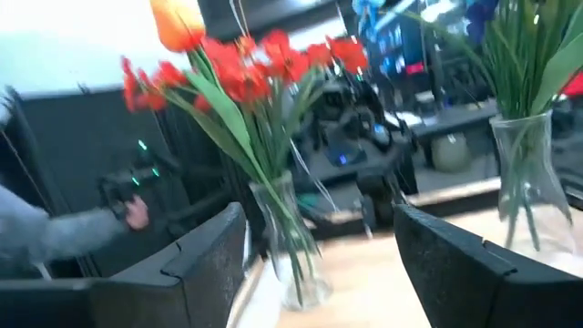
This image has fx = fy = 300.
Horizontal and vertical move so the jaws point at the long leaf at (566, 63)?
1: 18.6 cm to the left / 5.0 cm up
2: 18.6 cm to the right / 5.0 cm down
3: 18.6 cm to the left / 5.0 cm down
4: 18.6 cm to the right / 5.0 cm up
4
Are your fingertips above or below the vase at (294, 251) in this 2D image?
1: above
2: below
1
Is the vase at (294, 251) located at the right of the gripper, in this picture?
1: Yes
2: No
2
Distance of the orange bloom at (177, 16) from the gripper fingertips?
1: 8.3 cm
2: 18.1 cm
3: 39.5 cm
2
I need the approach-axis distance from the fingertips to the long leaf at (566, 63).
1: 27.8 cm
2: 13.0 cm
2
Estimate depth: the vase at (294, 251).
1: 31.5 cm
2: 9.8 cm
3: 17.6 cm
1
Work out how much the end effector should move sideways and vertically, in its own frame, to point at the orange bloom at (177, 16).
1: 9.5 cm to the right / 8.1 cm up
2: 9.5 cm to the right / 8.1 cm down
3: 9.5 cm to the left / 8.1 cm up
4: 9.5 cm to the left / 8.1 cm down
3
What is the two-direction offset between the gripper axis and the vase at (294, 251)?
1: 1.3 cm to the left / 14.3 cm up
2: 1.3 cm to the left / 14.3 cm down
2
